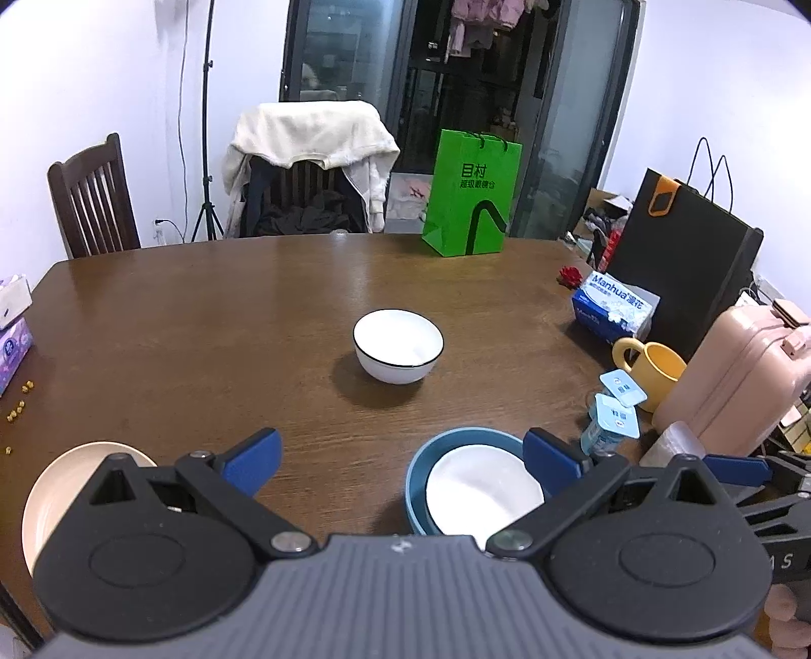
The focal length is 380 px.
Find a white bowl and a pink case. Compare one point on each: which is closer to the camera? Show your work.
White bowl: at (398, 346), depth: about 52.9 cm
Pink case: at (719, 392), depth: about 34.0 cm
Comparison: 34.0 < 52.9
Closer to the camera: pink case
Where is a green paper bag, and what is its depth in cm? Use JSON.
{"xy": [477, 168], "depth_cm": 72.2}
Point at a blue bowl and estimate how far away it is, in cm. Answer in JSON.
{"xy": [449, 440], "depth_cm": 35.5}
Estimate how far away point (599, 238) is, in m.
1.546
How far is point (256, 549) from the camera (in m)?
0.058
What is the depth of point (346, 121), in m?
1.284
